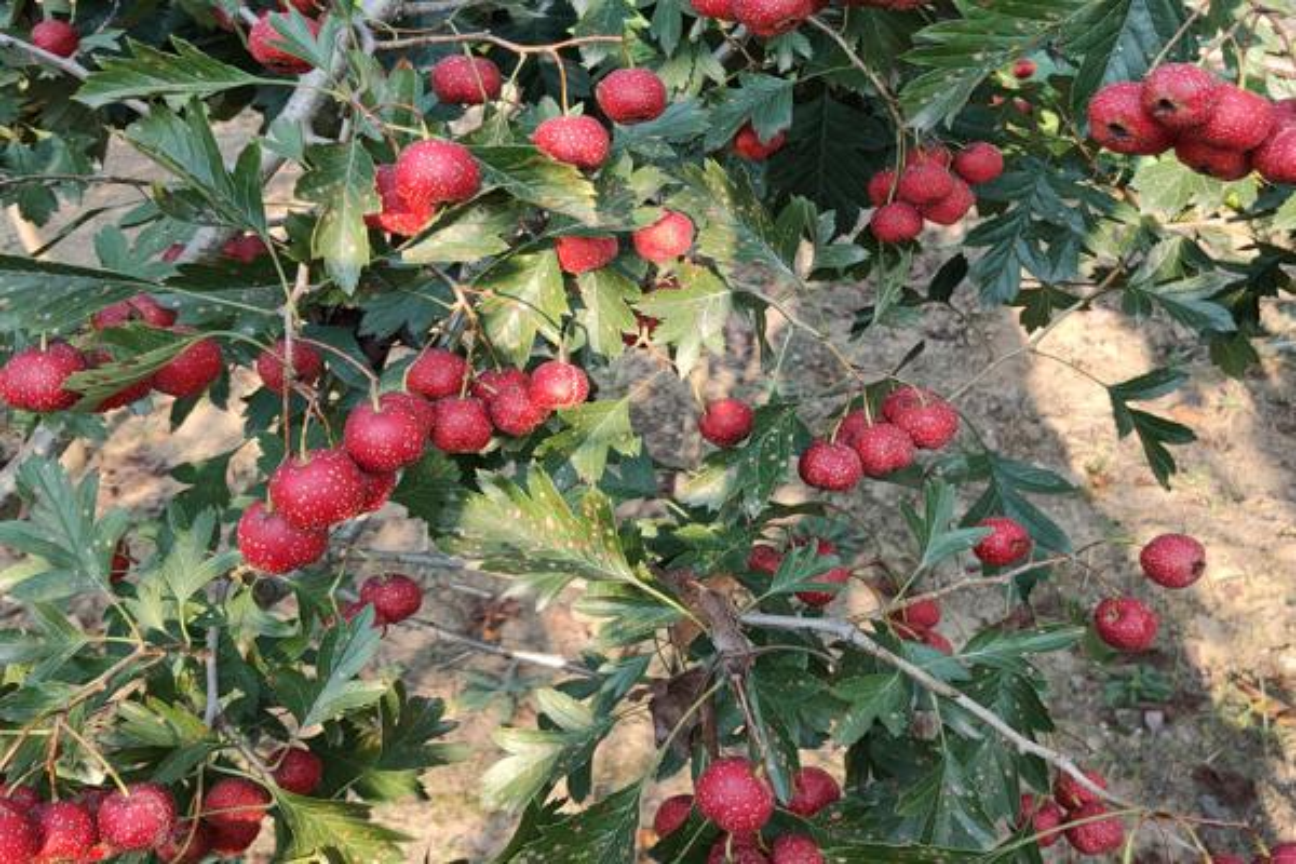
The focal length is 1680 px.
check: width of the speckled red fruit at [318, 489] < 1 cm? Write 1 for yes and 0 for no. 0
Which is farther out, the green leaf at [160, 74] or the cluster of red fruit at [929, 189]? The cluster of red fruit is deeper.
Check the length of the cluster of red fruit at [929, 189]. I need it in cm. around 5.0 cm
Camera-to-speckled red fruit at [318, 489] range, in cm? 40.1 cm, roughly.
